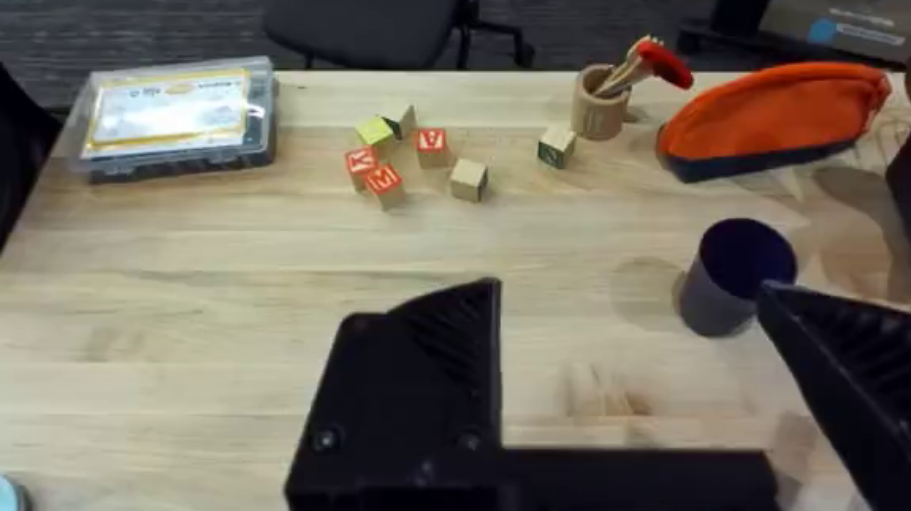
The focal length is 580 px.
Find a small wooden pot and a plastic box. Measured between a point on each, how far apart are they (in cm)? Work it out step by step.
Small wooden pot: pixel (596, 113), depth ≈ 60.6 cm
Plastic box: pixel (175, 119), depth ≈ 61.1 cm
Difference in the image plane ≈ 44.5 cm
Depth difference = 61.1 - 60.6 = 0.5 cm
Distance = sqrt(difference in the image plane^2 + depth difference^2) = sqrt(44.5^2 + 0.5^2) = 44.5 cm
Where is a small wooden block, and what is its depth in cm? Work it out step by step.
Position in the image: (558, 138)
Edge pixels: (547, 163), (565, 128)
Span in the image = sqrt((565 - 547)^2 + (163 - 128)^2) = 39 px
Physical span ≈ 4.1 cm
Distance from the camera = focal length * physical span / span in the image = 580 * 4.1 / 39 = 61.0 cm
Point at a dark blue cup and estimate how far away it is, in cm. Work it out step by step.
Position in the image: (745, 252)
Edge pixels: (682, 316), (777, 232)
Span in the image = sqrt((777 - 682)^2 + (316 - 232)^2) = 127 px
Physical span ≈ 10.8 cm
Distance from the camera = focal length * physical span / span in the image = 580 * 10.8 / 127 = 49.3 cm
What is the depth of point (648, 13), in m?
2.04
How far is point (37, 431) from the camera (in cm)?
48.9
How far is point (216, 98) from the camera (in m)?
0.62
